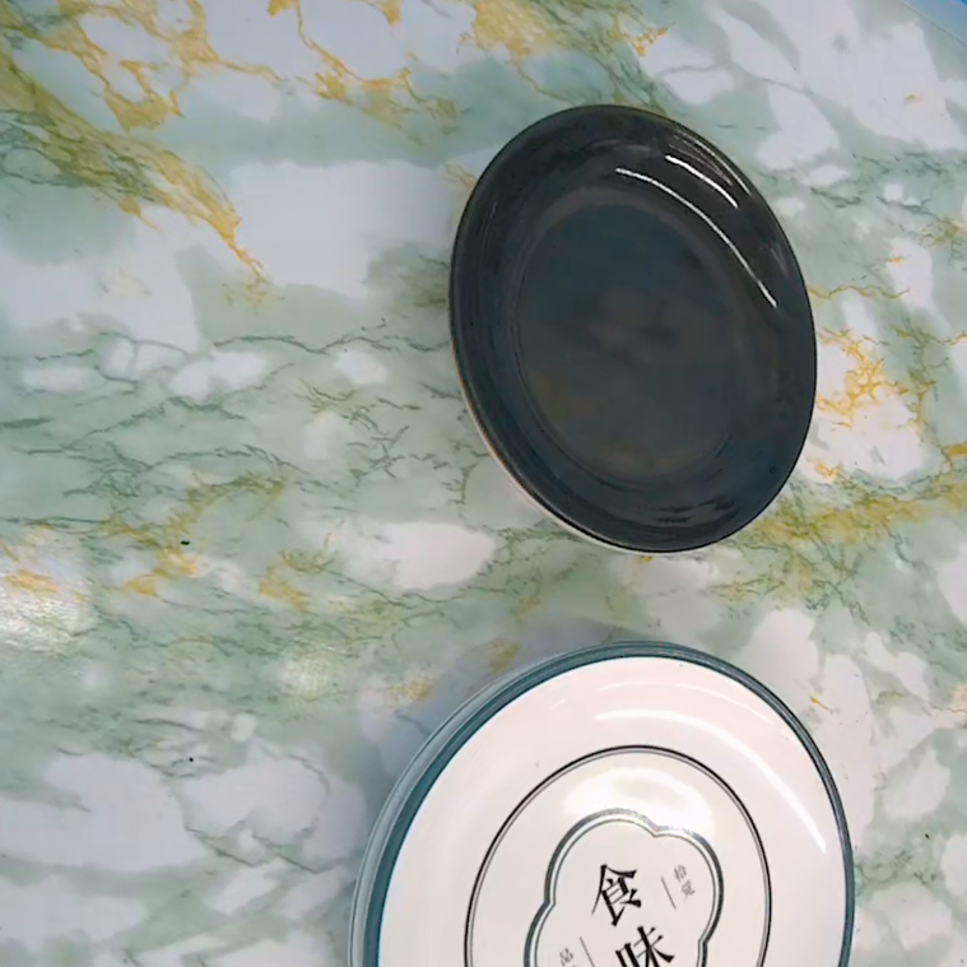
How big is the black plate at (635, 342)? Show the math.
True span ≈ 14.9 cm
Edges: (633, 110), (633, 549)
Span in pixels = 549 - 110 = 439 px
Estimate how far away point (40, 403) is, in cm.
26.4
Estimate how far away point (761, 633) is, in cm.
36.8
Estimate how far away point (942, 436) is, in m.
0.411
